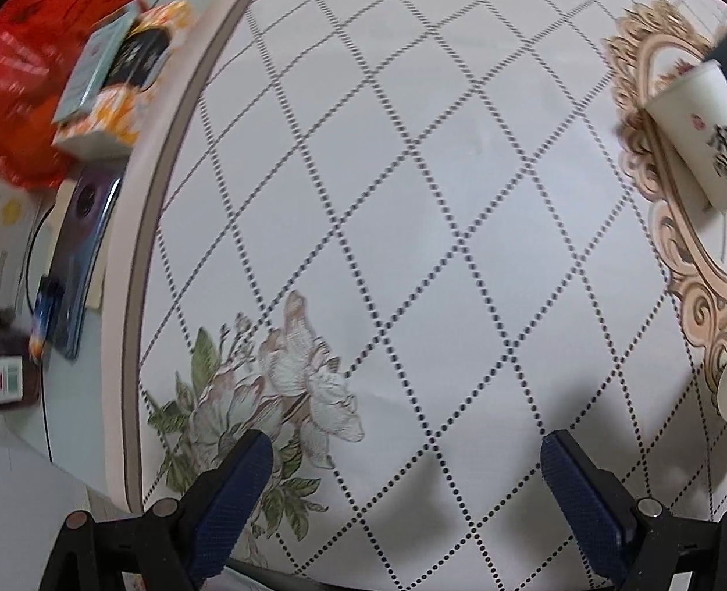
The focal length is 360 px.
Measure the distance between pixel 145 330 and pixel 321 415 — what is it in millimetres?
137

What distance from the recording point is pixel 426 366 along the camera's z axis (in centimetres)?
17.8

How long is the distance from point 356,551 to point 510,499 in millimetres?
96

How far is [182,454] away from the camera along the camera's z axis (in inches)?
7.83

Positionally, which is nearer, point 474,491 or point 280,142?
point 474,491

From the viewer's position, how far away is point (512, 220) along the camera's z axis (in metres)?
0.18

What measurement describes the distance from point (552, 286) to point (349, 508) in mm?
168

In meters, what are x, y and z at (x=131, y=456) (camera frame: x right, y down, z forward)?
(-0.179, 0.113, 0.207)

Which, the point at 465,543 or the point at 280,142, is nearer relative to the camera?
the point at 465,543

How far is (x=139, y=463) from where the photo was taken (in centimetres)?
20.5

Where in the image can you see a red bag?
(13, 105)

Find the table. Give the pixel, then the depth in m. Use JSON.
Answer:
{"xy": [402, 198], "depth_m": 0.189}

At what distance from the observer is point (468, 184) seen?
0.18m

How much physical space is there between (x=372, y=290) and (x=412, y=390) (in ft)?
0.18

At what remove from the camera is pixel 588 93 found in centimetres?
17.7

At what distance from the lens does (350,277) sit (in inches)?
7.47

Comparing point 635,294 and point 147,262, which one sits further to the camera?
point 147,262

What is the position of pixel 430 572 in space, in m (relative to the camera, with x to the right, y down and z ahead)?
(0.036, 0.164, 0.163)

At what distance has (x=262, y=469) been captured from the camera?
0.340 ft
